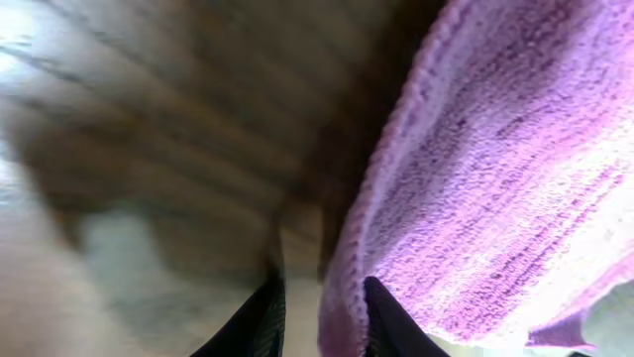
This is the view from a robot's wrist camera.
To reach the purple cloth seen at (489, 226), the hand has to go right.
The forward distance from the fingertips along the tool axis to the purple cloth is 26 millimetres.
